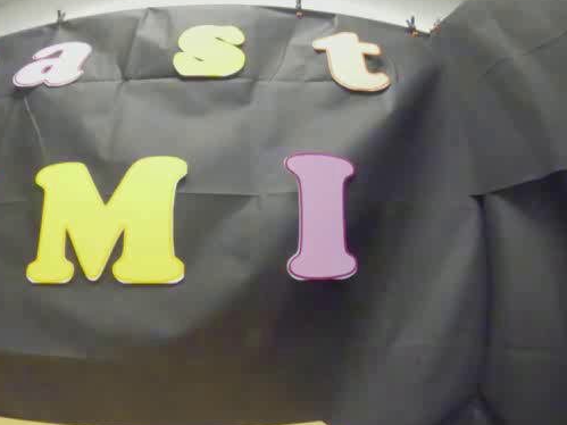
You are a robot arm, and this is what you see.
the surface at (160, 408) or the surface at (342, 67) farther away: the surface at (342, 67)
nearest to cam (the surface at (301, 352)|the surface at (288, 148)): the surface at (301, 352)
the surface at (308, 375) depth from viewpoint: 0.682 metres
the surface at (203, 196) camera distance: 0.760 metres
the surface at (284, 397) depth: 0.662 metres
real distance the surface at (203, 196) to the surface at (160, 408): 0.514 metres
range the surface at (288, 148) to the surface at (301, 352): 0.512 metres
